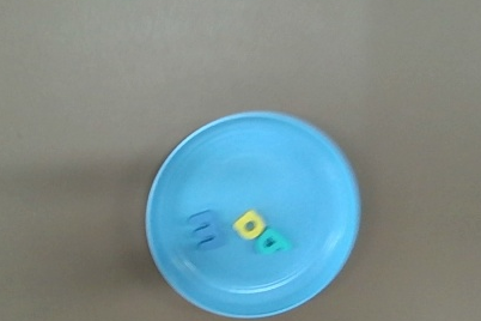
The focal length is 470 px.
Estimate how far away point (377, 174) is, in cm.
45.3
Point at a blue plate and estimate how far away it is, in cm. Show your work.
Pixel: (255, 199)
Edge pixels: (146, 214), (358, 214)
Span in the image = 358 - 146 = 212 px
Physical span: about 19.8 cm
Distance = focal length * physical span / span in the image = 470 * 19.8 / 212 = 43.9 cm
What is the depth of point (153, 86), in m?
0.42
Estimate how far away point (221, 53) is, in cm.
41.5
